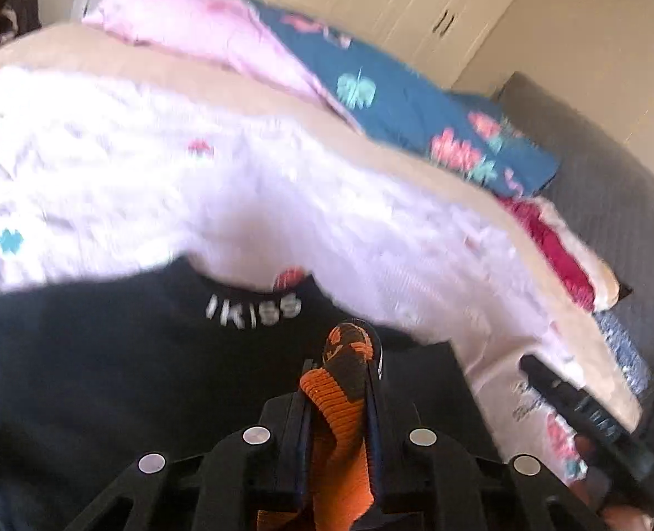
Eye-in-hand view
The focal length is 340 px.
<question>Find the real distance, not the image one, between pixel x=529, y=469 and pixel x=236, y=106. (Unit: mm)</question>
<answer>765</answer>
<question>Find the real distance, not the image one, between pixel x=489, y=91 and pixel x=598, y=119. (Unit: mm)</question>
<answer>991</answer>
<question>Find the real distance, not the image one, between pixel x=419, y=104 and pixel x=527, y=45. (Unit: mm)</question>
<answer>1962</answer>
